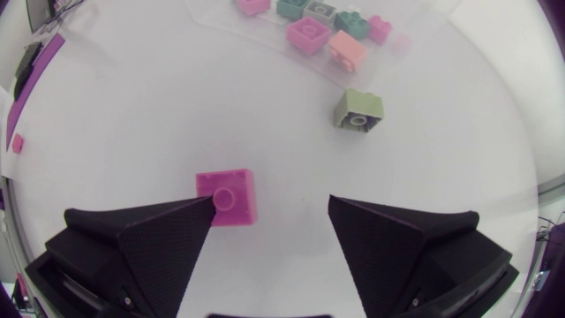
The estimated distance from the olive brick located at (x=358, y=109) to the magenta brick located at (x=228, y=196) is ten centimetres.
The distance between the lens and the magenta brick located at (x=228, y=196) is ten centimetres.
The offset in depth of the point at (x=283, y=151) relative to the olive brick located at (x=358, y=109) is two centimetres.
